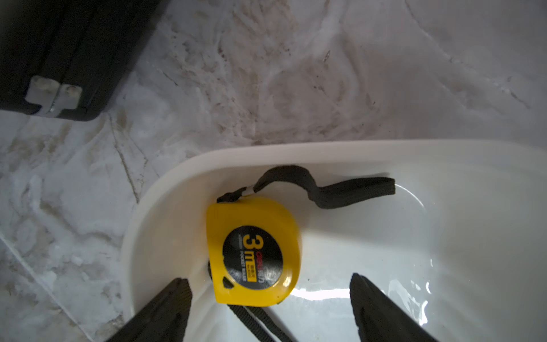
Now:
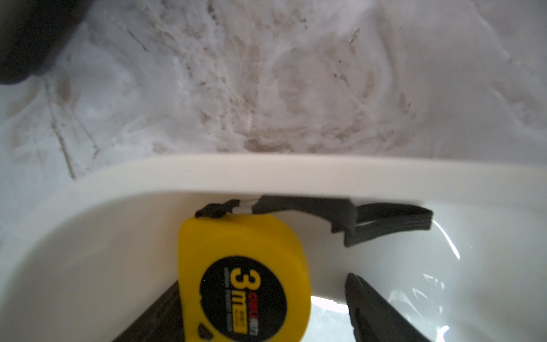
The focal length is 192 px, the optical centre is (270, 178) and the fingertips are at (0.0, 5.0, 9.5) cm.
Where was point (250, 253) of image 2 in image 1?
[255, 223]
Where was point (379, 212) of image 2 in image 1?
[355, 185]
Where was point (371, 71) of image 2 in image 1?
[342, 81]
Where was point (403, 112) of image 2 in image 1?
[370, 108]
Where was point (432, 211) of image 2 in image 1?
[394, 179]
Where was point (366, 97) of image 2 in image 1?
[340, 100]
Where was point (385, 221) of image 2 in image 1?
[358, 190]
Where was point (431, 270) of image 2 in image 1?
[408, 227]
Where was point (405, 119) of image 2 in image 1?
[372, 113]
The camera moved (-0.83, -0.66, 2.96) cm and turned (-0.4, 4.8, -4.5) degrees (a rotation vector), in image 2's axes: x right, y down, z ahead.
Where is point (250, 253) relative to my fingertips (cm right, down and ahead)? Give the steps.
Match in image 1: (255, 223)
Lens distortion: small
With the camera's turn undone = (255, 223) rotated by (0.4, -4.8, 4.5) degrees = (235, 220)
Shift in y = 220 - 253 = -33 px
Pixels from centre = 220 - 178 = 42 px
Depth = (focal length · move down - pixels from centre · move ahead) / shift = (192 · (-0.66) - 42 · 2.96) / (-33) = (-126.72 - 124.32) / (-33) = -251.04 / (-33) = 7.6 cm
Right of the camera ≈ -0.8 cm
Down from the camera ≈ 2.8 cm
From the fingertips = (right, down, depth) - fingertips = (-0.8, 2.8, 7.6) - (0.0, 5.0, 9.5) = (-0.8, -2.2, -1.9) cm
If I closed now, would that point be between the fingertips? no
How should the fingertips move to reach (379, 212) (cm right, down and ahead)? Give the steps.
Match in image 1: (355, 185)
Lens distortion: small
With the camera's turn undone = (355, 185) rotated by (0.4, -4.8, 4.5) degrees = (336, 189)
Shift in x = 336 - 379 = -43 px
Pixels from centre = 336 - 270 = 66 px
Depth = (focal length · move right - pixels from centre · move ahead) / shift = (192 · (-0.83) - 66 · 2.96) / (-43) = (-159.36 - 195.36) / (-43) = -354.72 / (-43) = 8.2 cm
Right of the camera = (x - centre x) · depth / focal length = (379 - 270) · 8.2 / 192 = 4.7 cm
Down from the camera = (y - centre y) · depth / focal length = (212 - 178) · 8.2 / 192 = 1.5 cm
From the fingertips = (right, down, depth) - fingertips = (4.7, 1.5, 8.2) - (0.0, 5.0, 9.5) = (4.7, -3.5, -1.3) cm
If I closed now, would that point be between the fingertips? no
